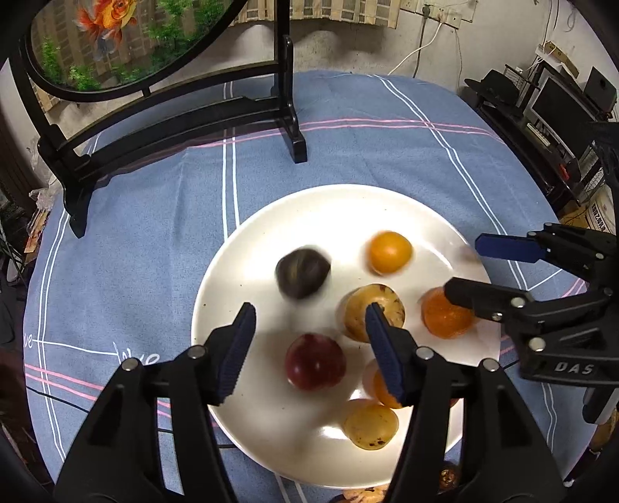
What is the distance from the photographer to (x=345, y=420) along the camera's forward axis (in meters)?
0.13

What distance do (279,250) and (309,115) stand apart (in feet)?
0.76

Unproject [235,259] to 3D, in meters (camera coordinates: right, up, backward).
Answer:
(-0.059, -0.012, -0.184)

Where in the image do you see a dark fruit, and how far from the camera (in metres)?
(303, 272), 0.163 metres

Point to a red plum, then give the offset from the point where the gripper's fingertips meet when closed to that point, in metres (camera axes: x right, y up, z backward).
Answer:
(314,362), offset (0.004, -0.036, -0.002)

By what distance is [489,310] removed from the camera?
0.302 feet

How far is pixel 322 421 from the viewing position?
0.472 feet

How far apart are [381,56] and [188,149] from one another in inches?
36.07

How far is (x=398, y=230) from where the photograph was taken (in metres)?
0.21

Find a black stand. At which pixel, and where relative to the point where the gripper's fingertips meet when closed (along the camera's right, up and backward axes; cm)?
(186, 120), offset (-15.9, 19.7, -11.7)

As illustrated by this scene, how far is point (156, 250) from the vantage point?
0.21 meters

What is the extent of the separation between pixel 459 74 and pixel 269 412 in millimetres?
1402

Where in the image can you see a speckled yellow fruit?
[357, 311]

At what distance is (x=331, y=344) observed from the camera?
0.14 m

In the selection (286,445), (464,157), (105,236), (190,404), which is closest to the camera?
(190,404)

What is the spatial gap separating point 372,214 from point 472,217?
139 millimetres

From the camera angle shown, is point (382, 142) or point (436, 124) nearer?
point (382, 142)

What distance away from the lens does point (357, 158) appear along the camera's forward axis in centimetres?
28.0

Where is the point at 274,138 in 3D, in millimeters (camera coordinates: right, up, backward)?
(-48, 147, -302)

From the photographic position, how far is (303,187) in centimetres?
26.2

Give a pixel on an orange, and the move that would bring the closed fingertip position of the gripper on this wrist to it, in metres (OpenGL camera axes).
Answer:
(390,252), offset (0.064, 0.029, -0.051)

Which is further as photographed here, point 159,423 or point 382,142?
point 382,142

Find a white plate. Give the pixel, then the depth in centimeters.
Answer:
(329, 205), 21.4 centimeters
